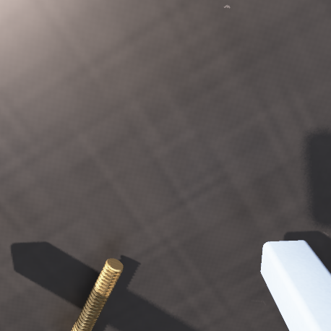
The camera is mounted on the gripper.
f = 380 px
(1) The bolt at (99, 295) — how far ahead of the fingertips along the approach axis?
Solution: around 0.9 centimetres
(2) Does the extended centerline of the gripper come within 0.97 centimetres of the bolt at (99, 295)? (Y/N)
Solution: N
